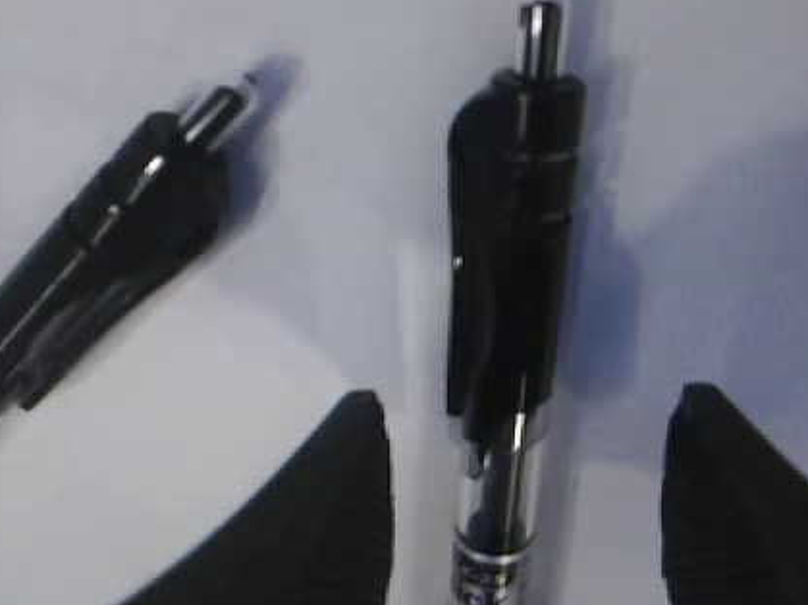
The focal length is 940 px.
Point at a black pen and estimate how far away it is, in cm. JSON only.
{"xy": [147, 214], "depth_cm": 11.7}
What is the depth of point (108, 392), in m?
0.138
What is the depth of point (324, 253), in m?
0.127
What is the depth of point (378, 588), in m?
0.110
